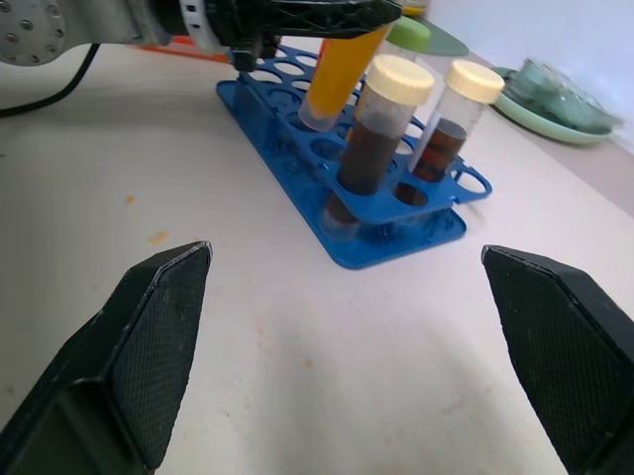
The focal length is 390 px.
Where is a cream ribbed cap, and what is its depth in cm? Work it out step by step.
Location: (394, 78)
Edge pixels: (370, 65), (428, 94)
Apparent span = √((428 - 370)² + (94 - 65)²) = 65 px
Actual span ≈ 3.3 cm
Depth = focal length · actual span / apparent span = 390 · 3.3 / 65 = 19.8 cm
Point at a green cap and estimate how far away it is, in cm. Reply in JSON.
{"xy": [410, 35], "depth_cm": 26.1}
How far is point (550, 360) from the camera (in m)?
0.074
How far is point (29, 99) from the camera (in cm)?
28.5
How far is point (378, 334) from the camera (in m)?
0.223
